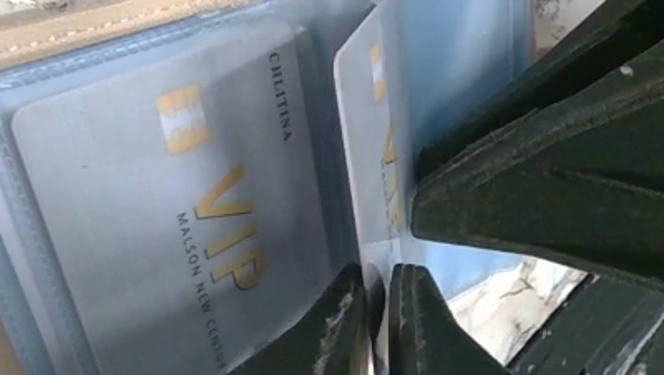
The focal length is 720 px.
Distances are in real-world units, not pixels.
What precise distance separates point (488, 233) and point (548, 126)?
0.102 feet

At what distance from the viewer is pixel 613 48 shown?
0.498 feet

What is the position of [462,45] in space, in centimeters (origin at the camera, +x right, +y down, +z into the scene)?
(3.2, -3.5, 17.4)

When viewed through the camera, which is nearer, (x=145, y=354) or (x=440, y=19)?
(x=145, y=354)

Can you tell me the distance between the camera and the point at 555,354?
0.268 meters

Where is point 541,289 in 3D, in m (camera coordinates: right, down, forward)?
(0.075, 0.036, 0.248)

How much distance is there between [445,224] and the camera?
6.42 inches

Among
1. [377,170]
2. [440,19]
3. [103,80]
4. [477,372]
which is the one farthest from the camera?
[440,19]

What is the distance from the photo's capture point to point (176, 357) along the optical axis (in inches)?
5.48

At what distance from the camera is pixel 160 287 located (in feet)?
0.440

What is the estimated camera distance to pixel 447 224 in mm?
163

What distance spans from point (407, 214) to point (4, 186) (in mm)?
83

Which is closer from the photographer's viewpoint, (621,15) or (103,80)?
(103,80)

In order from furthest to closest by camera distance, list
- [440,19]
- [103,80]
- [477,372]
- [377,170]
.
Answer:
[440,19], [377,170], [103,80], [477,372]

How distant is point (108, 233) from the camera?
12.6cm

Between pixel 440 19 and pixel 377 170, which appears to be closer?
pixel 377 170

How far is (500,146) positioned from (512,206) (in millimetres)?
15

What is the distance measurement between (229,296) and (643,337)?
0.795 feet

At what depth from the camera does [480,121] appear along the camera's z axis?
0.167m

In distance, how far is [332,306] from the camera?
4.54 inches

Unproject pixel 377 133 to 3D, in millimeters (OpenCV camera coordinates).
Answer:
(10, -11, 146)

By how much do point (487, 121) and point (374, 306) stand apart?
0.067m
